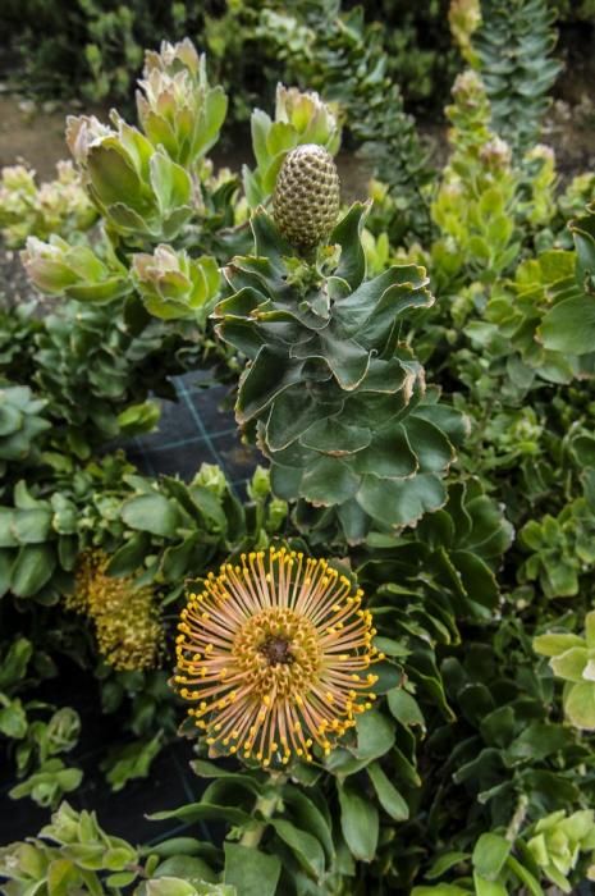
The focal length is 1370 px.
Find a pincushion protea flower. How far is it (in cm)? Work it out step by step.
Pixel: (277, 656)
Endpoints: (259, 760), (292, 553)
Size in pixels = √((292 - 259)² + (760 - 553)²) = 210 px
True size ≈ 10.1 cm
Distance = focal length · true size / size in pixels = 1370 · 10.1 / 210 = 65.9 cm
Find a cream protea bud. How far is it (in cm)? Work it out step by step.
Pixel: (307, 195)
Endpoints: (302, 246), (311, 144)
Size in pixels = √((311 - 302)² + (246 - 144)²) = 102 px
True size ≈ 4.5 cm
Distance = focal length · true size / size in pixels = 1370 · 4.5 / 102 = 60.4 cm
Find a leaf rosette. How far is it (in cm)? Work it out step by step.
Pixel: (337, 383)
Endpoints: (265, 211), (388, 529)
Size in pixels = √((388 - 265)² + (529 - 211)²) = 341 px
True size ≈ 15.7 cm
Distance = focal length · true size / size in pixels = 1370 · 15.7 / 341 = 63.1 cm
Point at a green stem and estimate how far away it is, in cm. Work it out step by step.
Pixel: (264, 809)
Endpoints: (248, 845), (280, 772)
Size in pixels = √((280 - 248)² + (845 - 772)²) = 80 px
True size ≈ 4.1 cm
Distance = focal length · true size / size in pixels = 1370 · 4.1 / 80 = 70.2 cm
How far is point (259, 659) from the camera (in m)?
0.647
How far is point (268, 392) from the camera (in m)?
0.630
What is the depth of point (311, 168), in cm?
59.7
